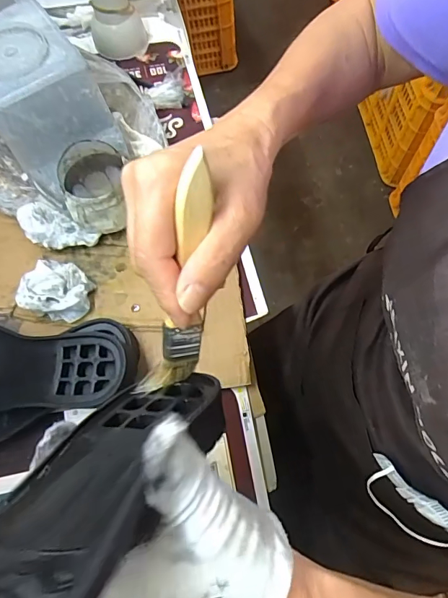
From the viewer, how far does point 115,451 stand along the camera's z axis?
0.666 ft

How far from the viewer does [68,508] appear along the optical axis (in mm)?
179

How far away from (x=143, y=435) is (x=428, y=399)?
0.15m

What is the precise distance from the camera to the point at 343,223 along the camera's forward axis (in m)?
1.37

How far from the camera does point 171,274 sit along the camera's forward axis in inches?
8.18

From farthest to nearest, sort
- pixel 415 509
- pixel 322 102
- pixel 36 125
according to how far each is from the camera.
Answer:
pixel 36 125, pixel 415 509, pixel 322 102

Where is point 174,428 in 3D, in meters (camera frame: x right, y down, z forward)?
(-0.018, 0.050, 0.164)

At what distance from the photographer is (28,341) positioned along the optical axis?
385 millimetres

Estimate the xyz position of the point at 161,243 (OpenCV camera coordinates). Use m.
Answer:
(-0.029, -0.026, 0.201)

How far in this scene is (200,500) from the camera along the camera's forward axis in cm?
18.3

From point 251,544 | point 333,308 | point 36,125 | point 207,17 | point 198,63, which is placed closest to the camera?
point 251,544

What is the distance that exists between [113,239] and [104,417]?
261mm

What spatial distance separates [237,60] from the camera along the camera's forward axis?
1539 mm

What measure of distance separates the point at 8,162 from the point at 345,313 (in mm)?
412

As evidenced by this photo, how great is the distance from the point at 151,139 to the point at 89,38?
22.4 cm

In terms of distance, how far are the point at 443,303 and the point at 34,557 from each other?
0.20m

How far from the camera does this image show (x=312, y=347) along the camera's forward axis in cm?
45.8

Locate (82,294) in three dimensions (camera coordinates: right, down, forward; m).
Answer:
(-0.134, -0.005, 0.415)

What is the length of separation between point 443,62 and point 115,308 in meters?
0.35

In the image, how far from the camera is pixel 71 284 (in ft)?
1.39

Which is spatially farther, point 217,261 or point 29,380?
point 29,380

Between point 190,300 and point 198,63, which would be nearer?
point 190,300

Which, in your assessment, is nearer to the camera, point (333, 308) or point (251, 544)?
point (251, 544)
